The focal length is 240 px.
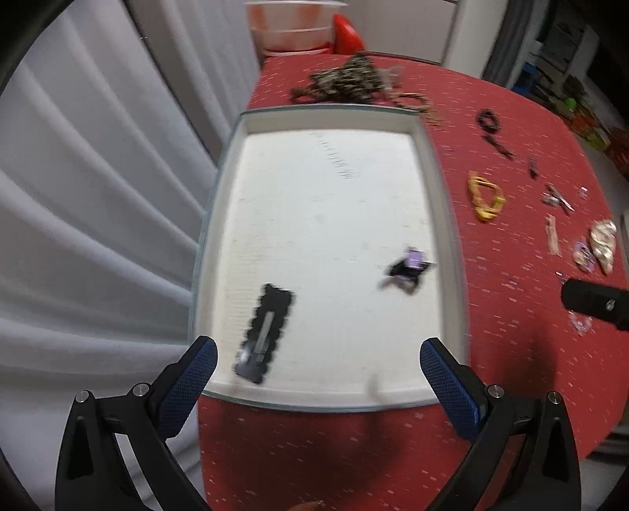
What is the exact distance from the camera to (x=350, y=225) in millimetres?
216

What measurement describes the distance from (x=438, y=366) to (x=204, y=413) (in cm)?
20.3

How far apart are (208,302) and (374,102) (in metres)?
0.33

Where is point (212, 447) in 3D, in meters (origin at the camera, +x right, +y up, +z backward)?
(-0.098, -0.169, -0.168)

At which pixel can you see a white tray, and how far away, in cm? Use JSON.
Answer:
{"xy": [440, 188], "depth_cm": 20.1}

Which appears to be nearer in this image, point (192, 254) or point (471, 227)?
point (471, 227)

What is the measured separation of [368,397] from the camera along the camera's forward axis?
0.17 m

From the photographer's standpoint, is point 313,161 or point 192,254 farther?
point 192,254

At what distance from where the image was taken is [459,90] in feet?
0.96

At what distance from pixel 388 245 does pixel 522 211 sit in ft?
0.65

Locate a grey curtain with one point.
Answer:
(98, 196)

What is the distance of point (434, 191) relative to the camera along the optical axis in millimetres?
215

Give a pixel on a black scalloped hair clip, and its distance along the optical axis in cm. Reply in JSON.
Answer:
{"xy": [267, 330], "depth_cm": 19.1}

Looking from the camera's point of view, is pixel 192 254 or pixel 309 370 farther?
pixel 192 254

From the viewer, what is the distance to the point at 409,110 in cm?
22.1

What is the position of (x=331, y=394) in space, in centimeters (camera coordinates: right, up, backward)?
(1.2, -10.0, -17.4)

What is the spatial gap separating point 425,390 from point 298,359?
0.11m

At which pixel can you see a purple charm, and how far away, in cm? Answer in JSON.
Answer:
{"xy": [408, 265], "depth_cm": 17.9}

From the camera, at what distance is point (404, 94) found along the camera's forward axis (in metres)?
0.28

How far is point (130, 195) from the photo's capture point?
9.61 inches

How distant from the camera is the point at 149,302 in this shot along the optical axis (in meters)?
0.33
